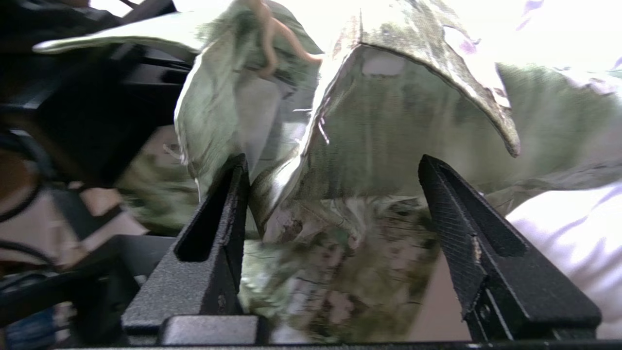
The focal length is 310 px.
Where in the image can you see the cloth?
[388, 131]

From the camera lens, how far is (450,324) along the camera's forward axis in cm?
39.4

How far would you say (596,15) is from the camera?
42.5 cm

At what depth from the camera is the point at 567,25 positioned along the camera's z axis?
1.421ft
